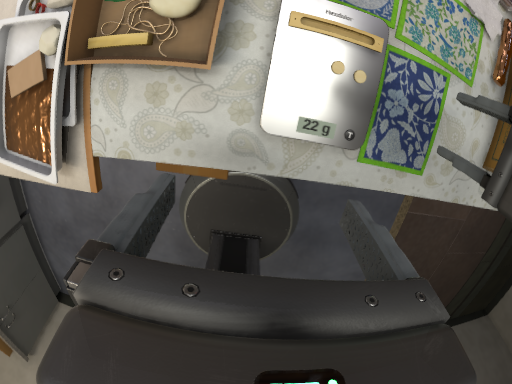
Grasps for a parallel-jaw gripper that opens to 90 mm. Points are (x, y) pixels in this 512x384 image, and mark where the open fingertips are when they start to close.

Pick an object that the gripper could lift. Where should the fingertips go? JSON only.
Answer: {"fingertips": [[334, 46], [339, 17]]}

